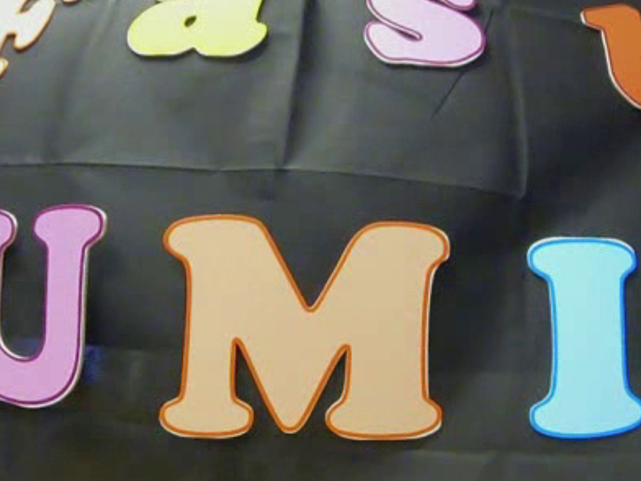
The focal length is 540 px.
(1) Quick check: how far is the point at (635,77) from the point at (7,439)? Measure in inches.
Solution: 43.8 inches.
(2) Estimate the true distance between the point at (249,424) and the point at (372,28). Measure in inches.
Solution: 25.5 inches.
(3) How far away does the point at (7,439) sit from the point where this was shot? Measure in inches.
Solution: 23.3 inches.
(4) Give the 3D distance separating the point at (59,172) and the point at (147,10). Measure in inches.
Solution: 12.5 inches.
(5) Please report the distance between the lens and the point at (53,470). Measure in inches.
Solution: 23.1 inches.
